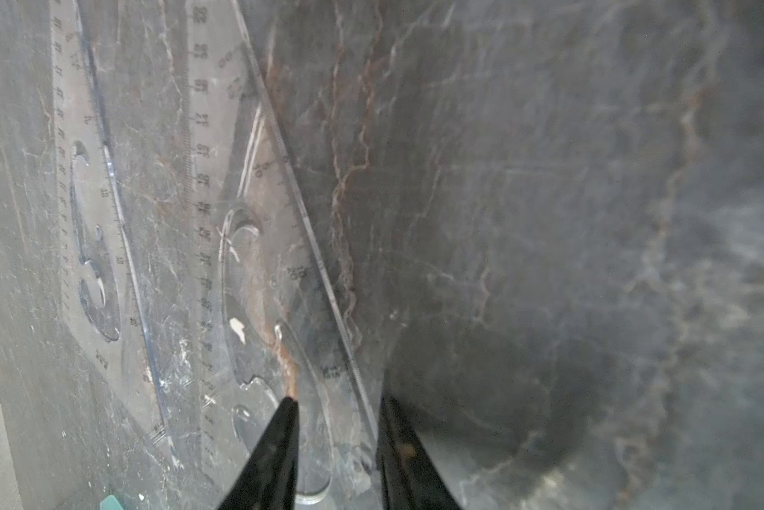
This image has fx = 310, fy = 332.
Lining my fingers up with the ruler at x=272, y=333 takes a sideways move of 28 mm to the left.
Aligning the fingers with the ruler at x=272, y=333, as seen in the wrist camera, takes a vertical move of 5 mm up.
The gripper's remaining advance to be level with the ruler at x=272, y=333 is 26 mm.
